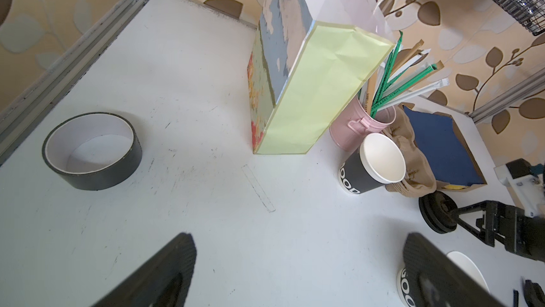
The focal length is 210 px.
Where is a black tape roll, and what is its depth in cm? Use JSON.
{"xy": [97, 174], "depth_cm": 26.0}
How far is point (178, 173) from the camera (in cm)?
33.5
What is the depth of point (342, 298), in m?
0.335
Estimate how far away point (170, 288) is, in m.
0.080
